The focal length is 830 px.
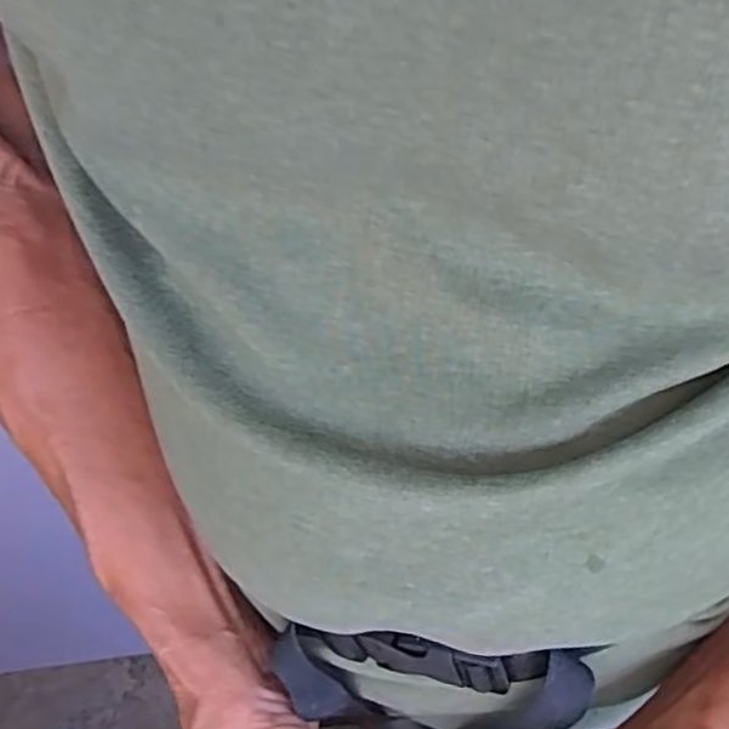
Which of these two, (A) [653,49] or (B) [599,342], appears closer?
(A) [653,49]

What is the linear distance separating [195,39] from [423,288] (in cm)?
8.0

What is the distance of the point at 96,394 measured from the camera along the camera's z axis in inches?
15.11

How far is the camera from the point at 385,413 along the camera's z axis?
0.863 feet

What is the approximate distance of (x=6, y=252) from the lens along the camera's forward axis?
0.384 meters

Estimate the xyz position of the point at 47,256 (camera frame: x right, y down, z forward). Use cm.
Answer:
(-12.5, -3.7, 39.4)

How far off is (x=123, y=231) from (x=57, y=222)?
0.108 metres

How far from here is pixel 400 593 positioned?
0.909ft

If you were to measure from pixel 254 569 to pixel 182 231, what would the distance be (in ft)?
0.378

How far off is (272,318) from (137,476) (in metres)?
0.144

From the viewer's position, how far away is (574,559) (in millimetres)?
259

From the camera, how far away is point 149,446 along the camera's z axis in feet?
1.272

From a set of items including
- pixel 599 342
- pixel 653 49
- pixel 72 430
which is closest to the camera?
pixel 653 49

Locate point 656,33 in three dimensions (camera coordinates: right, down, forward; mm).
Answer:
(61, -65, 179)

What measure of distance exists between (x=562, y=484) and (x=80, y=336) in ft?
0.763

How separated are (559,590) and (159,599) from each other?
184mm

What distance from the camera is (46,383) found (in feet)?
1.241

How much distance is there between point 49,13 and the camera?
23.2 cm

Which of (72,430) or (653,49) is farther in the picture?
(72,430)

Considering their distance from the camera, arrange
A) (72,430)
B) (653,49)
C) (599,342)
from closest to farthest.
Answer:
(653,49)
(599,342)
(72,430)

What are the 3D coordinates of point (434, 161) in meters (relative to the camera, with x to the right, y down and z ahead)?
(0.020, -0.046, 0.217)

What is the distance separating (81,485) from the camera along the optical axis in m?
0.374
